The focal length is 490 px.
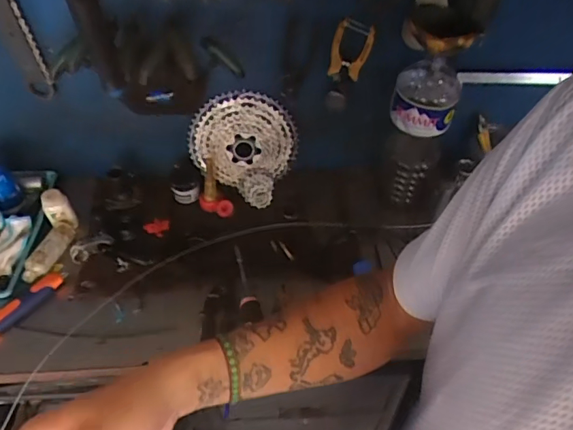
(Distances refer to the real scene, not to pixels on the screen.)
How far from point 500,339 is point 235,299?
1.784 ft

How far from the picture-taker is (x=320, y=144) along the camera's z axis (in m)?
0.920

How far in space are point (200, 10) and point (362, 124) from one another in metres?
0.349

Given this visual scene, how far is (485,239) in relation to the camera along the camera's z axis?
32.5 cm

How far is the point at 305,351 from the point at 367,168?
0.580 meters

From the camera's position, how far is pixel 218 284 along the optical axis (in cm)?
79.9

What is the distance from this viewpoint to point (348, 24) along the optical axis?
0.743 m

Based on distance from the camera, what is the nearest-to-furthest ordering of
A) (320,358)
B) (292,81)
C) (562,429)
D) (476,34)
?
(562,429) < (320,358) < (476,34) < (292,81)

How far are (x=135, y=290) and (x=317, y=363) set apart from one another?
453 mm

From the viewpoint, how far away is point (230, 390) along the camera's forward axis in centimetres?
39.9

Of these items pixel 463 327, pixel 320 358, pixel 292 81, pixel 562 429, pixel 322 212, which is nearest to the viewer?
pixel 562 429

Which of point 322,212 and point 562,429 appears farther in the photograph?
point 322,212

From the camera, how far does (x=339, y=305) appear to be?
1.489 ft

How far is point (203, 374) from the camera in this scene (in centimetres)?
38.0

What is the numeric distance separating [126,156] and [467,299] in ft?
2.560

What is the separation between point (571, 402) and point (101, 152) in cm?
89.4

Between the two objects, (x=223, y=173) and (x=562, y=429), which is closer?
(x=562, y=429)

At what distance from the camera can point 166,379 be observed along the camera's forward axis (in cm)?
35.9

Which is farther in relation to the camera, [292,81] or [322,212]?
[322,212]

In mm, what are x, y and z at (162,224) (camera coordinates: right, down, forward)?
(-229, 18, 903)

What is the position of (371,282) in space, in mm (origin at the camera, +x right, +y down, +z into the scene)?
(85, 67, 484)

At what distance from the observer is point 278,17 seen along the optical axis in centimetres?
77.3

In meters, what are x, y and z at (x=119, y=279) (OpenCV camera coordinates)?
(-0.285, 0.111, 0.834)
